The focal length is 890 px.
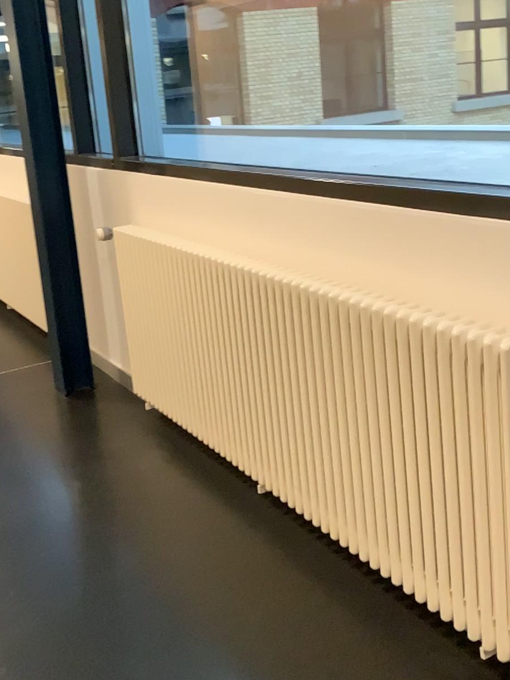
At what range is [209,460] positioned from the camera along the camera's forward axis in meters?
3.39

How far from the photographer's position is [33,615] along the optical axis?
2.49 metres

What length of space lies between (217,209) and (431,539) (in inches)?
53.3

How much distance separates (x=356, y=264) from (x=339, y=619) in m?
0.93

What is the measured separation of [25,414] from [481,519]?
8.17 feet

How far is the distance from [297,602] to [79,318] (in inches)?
79.6

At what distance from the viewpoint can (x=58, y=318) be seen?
4.02 metres

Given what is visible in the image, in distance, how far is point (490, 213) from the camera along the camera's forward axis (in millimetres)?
1956

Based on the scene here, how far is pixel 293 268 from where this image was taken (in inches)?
103

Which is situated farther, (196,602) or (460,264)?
(196,602)

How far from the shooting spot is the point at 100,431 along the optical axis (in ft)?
12.3

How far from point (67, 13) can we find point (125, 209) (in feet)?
3.64

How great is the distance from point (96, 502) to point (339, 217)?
1.38 m

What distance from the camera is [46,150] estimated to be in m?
3.83

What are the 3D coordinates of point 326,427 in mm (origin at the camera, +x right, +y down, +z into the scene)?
(195, 236, 2476)

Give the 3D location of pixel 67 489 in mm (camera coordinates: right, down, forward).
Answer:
(-677, 539, 3224)

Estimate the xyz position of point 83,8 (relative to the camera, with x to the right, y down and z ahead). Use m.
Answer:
(-0.75, -1.45, 3.76)

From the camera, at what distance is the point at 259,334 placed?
8.86 ft

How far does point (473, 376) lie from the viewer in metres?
1.94
